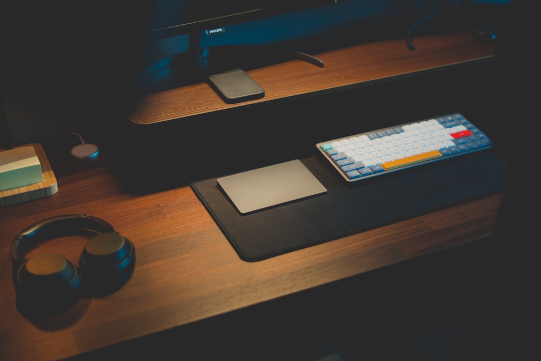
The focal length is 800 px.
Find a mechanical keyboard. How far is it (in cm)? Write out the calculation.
Location: (403, 145)
Endpoints: (327, 158), (485, 134)
Apparent size = sqrt((485 - 327)**2 + (158 - 134)**2) = 160 px
True size ~ 30.3 cm
Distance from the camera = focal length * true size / apparent size = 800 * 30.3 / 160 = 151.5 cm
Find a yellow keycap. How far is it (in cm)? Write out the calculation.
Location: (411, 160)
Endpoints: (382, 166), (441, 153)
Apparent size = sqrt((441 - 382)**2 + (166 - 153)**2) = 60 px
True size ~ 11.2 cm
Distance from the camera = focal length * true size / apparent size = 800 * 11.2 / 60 = 149.3 cm
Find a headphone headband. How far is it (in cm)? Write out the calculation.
Location: (55, 231)
Endpoints: (11, 243), (106, 222)
Apparent size = sqrt((106 - 11)**2 + (243 - 222)**2) = 97 px
True size ~ 16.0 cm
Distance from the camera = focal length * true size / apparent size = 800 * 16.0 / 97 = 132.0 cm
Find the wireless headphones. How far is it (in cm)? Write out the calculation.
Location: (60, 273)
Endpoints: (13, 279), (133, 245)
Apparent size = sqrt((133 - 13)**2 + (279 - 245)**2) = 125 px
True size ~ 18.8 cm
Distance from the camera = focal length * true size / apparent size = 800 * 18.8 / 125 = 120.3 cm
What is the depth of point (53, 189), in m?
1.414
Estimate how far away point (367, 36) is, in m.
1.782
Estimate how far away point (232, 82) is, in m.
1.520
